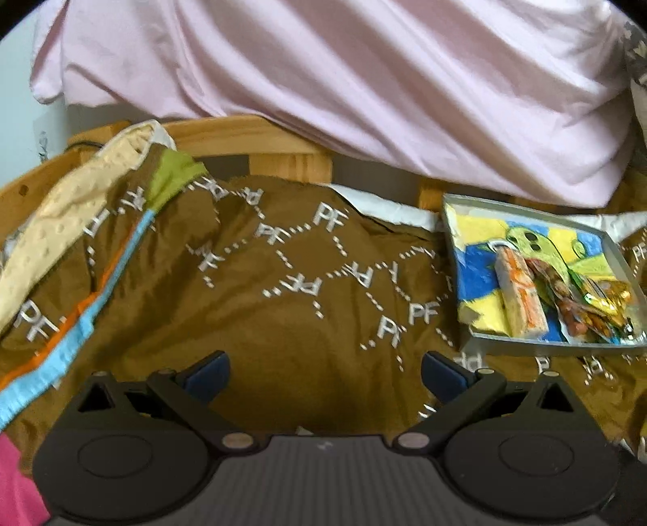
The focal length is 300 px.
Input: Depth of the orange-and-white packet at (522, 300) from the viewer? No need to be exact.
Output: Approx. 275 mm.
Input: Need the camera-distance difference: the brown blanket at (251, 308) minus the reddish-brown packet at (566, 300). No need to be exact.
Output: Approx. -52 mm.
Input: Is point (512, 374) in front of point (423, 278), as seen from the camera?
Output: Yes.
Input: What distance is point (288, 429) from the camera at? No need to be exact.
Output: Approx. 159 mm.
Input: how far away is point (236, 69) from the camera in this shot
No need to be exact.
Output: Approx. 314 mm.
